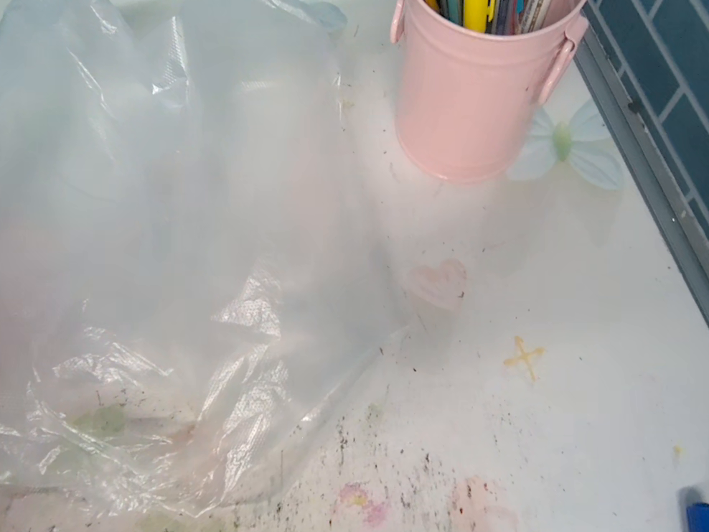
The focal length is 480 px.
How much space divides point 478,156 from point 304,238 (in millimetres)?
127

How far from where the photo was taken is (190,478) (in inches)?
10.76

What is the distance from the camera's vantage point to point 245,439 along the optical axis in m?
0.279

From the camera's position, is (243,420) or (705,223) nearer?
(243,420)

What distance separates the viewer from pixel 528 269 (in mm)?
320

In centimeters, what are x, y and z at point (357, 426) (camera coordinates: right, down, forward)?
(0.2, 8.9, 28.4)

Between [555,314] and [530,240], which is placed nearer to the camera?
[555,314]

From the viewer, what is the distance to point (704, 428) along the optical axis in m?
0.278

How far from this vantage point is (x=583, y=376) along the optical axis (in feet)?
0.958

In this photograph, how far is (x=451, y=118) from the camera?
0.293 meters

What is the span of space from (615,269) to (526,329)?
0.249ft

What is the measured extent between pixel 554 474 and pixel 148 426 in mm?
237

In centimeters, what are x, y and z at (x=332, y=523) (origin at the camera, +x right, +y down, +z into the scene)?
(-1.2, 13.3, 26.4)

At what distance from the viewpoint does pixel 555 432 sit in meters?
0.280

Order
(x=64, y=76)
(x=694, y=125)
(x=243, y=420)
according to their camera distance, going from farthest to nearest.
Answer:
(x=694, y=125) > (x=64, y=76) > (x=243, y=420)

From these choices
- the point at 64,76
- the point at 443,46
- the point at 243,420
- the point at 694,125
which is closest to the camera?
the point at 443,46

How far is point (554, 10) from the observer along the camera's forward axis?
287mm

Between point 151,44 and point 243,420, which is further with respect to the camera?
point 151,44

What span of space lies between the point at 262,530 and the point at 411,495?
0.084 metres

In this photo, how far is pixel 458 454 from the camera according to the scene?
0.276 meters

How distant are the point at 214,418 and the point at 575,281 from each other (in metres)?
0.242

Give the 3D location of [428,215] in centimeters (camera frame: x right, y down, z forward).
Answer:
(5.2, -3.2, 33.7)

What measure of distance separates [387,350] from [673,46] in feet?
1.043
